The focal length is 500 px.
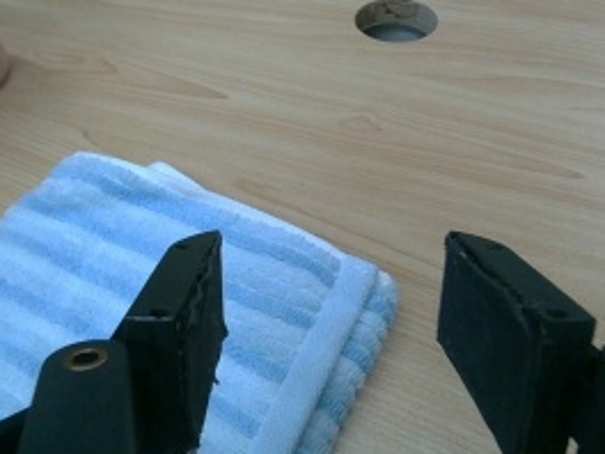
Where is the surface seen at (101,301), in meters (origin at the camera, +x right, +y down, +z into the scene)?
(-0.070, 0.026, 0.171)

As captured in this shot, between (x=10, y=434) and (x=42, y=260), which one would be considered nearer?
(x=10, y=434)

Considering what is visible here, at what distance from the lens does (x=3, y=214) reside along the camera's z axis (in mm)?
219

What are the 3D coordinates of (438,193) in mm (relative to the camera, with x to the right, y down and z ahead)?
(59, -14, 218)

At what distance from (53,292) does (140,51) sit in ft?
0.577

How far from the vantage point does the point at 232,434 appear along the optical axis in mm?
144

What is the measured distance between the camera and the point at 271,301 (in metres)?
0.166

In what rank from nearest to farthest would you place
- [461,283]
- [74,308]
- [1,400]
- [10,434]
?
[10,434] → [461,283] → [1,400] → [74,308]

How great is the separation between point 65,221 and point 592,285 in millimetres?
203

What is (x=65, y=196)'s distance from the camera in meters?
0.198

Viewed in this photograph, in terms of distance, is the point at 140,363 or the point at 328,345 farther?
the point at 328,345

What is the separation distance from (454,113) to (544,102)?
4.6 centimetres

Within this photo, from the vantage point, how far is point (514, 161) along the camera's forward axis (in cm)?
22.8

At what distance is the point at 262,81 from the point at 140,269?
137 millimetres

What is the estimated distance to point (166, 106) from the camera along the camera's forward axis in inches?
10.31

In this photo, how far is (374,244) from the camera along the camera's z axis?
20.2cm

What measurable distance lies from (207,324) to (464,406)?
0.110 metres

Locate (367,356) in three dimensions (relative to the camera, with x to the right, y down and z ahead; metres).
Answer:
(0.021, 0.042, 0.161)

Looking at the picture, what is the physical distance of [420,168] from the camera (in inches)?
8.94

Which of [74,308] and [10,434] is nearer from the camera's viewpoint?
[10,434]

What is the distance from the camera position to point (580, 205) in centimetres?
21.1

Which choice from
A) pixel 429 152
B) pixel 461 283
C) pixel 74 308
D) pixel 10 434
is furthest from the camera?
pixel 429 152

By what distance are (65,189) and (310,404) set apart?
131 millimetres
